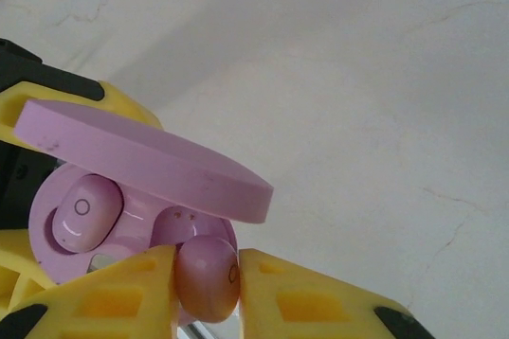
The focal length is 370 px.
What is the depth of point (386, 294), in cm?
29.2
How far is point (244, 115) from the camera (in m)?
0.375
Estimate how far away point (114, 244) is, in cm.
9.8
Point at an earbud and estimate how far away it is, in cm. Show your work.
Position in the image: (86, 215)
Opposite edges: (64, 199), (110, 230)
Size in the image = √((110 - 64)² + (230 - 199)²) = 55 px
Real size ≈ 1.5 cm
Distance from the camera = focal length · real size / size in the image = 370 · 1.5 / 55 = 10.1 cm
